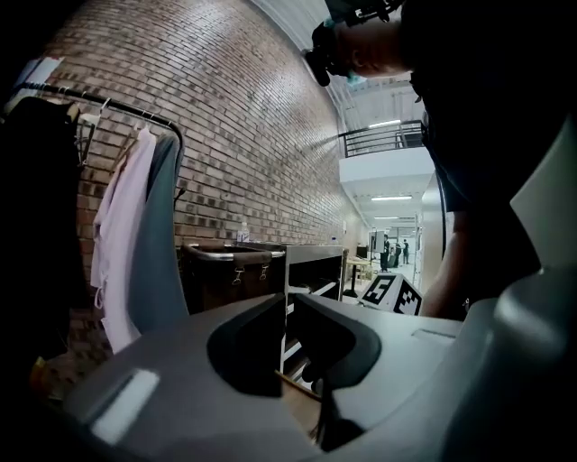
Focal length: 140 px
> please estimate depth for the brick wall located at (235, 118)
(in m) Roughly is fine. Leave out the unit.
0.81
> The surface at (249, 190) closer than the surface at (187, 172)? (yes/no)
No.
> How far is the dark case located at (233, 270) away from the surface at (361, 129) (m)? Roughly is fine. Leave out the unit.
4.16
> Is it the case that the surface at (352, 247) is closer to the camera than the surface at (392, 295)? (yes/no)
No.
